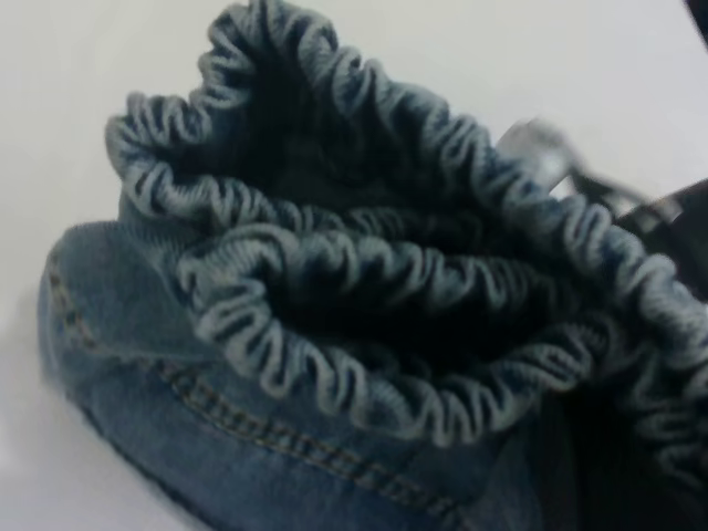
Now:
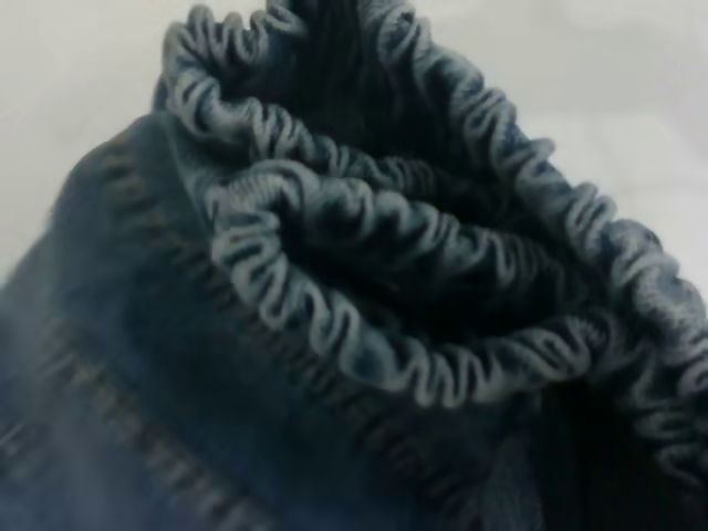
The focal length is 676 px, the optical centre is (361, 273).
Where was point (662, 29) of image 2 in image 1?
[685, 139]
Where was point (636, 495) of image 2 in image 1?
on the gripper
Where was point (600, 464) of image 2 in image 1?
on the gripper
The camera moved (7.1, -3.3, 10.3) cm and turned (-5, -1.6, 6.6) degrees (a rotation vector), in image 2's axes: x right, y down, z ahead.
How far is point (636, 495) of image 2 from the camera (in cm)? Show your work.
Match in image 1: it moves with the camera, so can't triangulate
Depth by eye: about 8.9 cm
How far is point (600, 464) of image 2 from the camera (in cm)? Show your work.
Match in image 1: it moves with the camera, so can't triangulate
Depth by eye: about 9.6 cm
